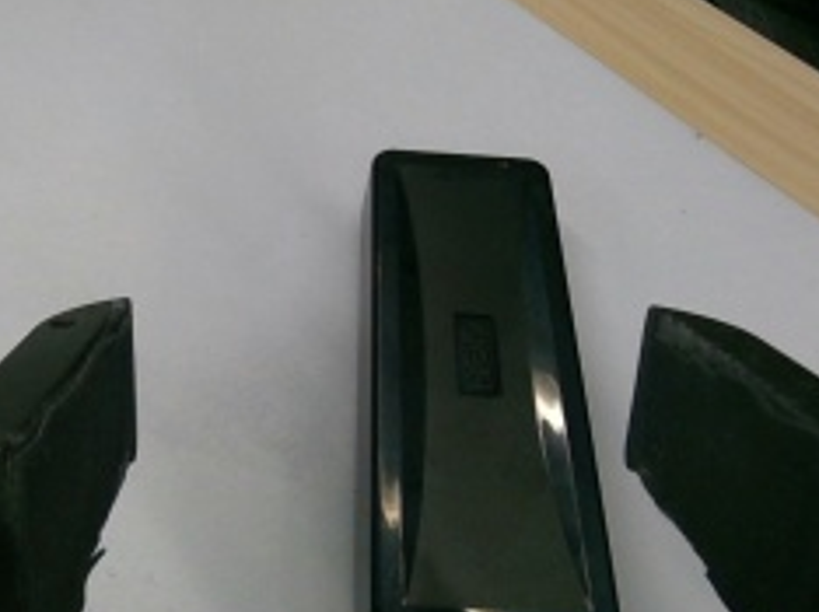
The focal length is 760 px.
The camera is 18.1 centimetres above the table.
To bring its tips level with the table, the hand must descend 8.3 centimetres.
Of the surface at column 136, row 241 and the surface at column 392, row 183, the surface at column 136, row 241 is lower.
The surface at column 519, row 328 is 2.8 centimetres above the table.
